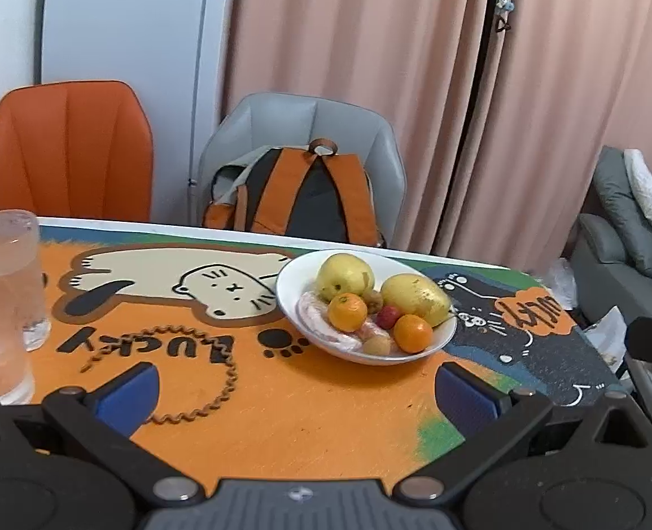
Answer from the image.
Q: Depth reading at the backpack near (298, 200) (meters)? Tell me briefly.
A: Looks like 0.862 m.
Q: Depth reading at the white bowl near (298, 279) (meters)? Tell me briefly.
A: Looks like 0.493 m.
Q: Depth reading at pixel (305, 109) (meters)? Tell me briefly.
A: Looks like 0.994 m.
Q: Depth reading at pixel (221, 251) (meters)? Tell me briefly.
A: Looks like 0.577 m.
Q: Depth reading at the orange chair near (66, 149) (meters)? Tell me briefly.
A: Looks like 0.927 m.
